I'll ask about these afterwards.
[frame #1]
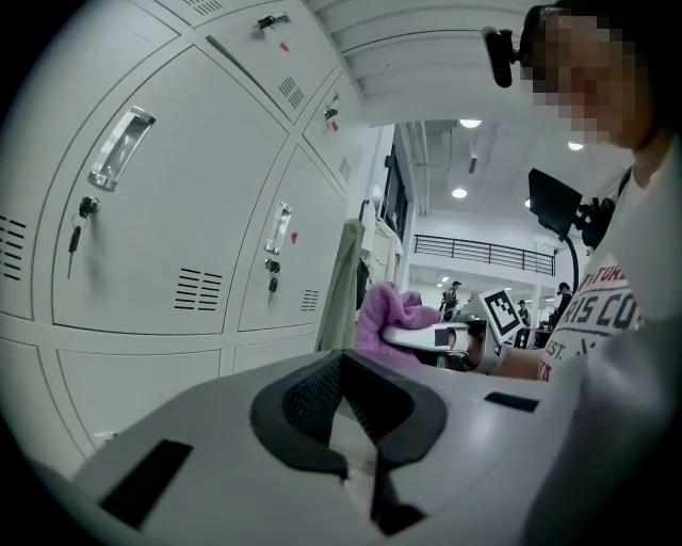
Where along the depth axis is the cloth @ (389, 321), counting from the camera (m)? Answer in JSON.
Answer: {"value_m": 0.160}
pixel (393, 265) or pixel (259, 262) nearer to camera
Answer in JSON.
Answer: {"value": "pixel (259, 262)"}
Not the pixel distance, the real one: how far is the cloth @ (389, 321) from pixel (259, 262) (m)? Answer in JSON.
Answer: {"value_m": 0.259}
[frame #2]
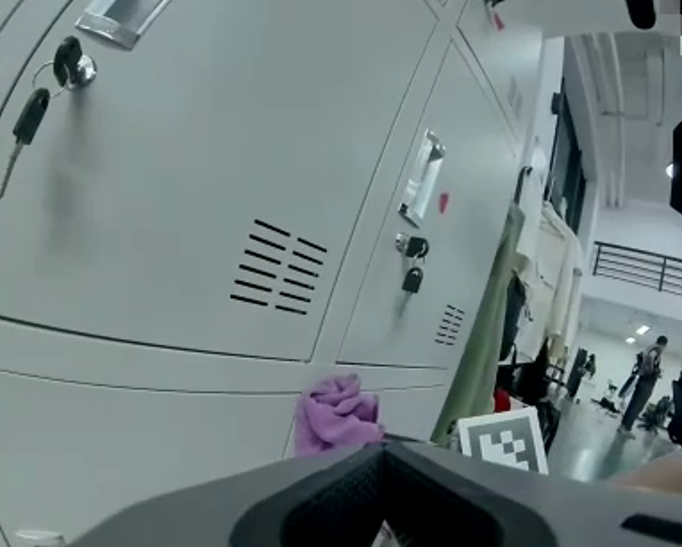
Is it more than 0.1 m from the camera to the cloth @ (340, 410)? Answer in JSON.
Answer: {"value": true}
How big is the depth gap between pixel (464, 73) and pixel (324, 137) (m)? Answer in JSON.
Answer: {"value_m": 0.098}
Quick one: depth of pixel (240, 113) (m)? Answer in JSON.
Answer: {"value_m": 0.174}
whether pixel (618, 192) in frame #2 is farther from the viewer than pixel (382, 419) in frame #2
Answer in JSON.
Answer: {"value": true}
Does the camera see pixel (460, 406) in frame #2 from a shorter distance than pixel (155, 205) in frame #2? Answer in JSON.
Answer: {"value": false}
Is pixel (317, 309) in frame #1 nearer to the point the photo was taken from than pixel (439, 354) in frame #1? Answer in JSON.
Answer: {"value": false}
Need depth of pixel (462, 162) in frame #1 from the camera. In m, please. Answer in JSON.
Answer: {"value_m": 3.500}
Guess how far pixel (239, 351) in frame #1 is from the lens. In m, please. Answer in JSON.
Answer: {"value_m": 0.270}
